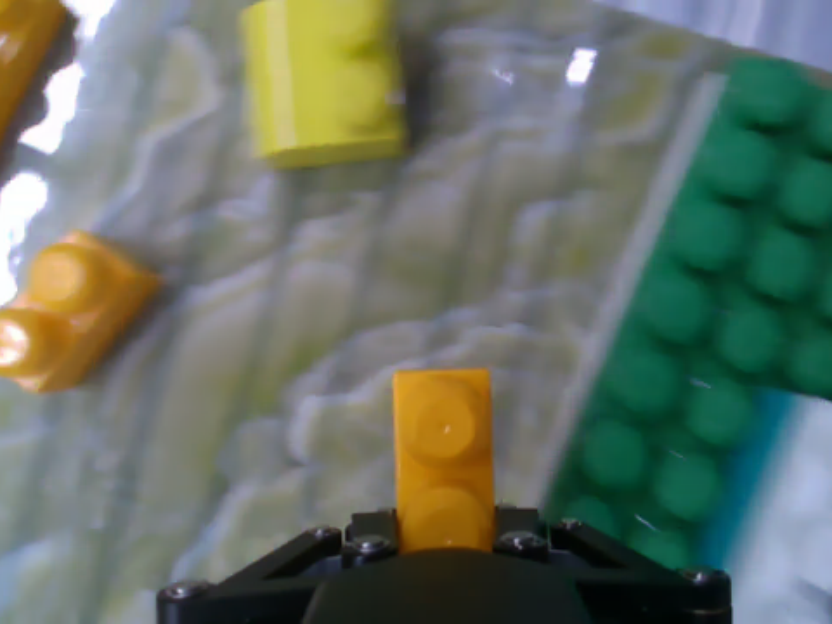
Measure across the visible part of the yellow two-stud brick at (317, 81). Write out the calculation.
Real size ~ 6.5 cm
Opposite edges: (248, 87), (400, 74)
Size in pixels = sqrt((400 - 248)**2 + (87 - 74)**2) = 153 px
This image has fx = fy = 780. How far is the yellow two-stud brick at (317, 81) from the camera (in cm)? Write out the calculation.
Depth = focal length * real size / size in pixels = 780 * 6.5 / 153 = 33.1 cm
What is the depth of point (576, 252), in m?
0.370
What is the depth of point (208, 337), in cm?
35.9
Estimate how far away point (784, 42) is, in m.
0.379
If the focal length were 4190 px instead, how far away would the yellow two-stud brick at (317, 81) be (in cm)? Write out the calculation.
Depth = focal length * real size / size in pixels = 4190 * 6.5 / 153 = 178.0 cm
